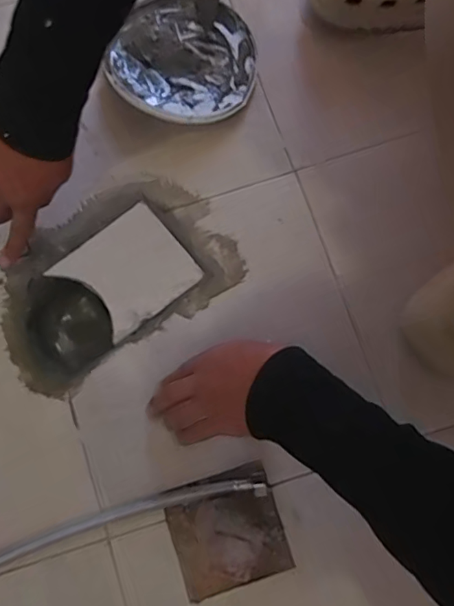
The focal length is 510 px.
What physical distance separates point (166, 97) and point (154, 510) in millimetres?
423

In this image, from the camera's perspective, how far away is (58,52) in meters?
0.34

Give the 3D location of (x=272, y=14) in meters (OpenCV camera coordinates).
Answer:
(0.050, -0.334, 0.585)

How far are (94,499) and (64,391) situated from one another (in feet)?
0.36

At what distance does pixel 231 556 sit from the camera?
0.43m

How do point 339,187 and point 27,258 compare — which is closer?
point 27,258

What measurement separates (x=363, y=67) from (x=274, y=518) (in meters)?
0.49

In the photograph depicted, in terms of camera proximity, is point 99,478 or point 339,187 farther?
point 339,187

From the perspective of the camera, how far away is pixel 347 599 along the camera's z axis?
1.584 feet

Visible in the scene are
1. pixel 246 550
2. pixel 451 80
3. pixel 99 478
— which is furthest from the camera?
pixel 451 80

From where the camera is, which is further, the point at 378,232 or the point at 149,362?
the point at 378,232

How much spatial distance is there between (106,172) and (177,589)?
423mm

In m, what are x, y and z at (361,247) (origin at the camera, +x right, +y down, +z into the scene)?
(0.149, -0.063, 0.597)

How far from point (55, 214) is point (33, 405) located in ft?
0.66

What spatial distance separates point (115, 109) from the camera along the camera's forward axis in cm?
53.8

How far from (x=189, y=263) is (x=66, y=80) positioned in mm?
224

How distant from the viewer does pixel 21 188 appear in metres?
0.41

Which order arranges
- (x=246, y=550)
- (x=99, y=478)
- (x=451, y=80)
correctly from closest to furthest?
(x=246, y=550) → (x=99, y=478) → (x=451, y=80)

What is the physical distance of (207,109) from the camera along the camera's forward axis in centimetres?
54.4

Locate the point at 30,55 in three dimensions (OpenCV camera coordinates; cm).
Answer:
(-13.9, -17.5, 33.9)

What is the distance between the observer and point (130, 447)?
1.637ft

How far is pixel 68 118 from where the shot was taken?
1.269ft

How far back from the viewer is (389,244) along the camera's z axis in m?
0.59
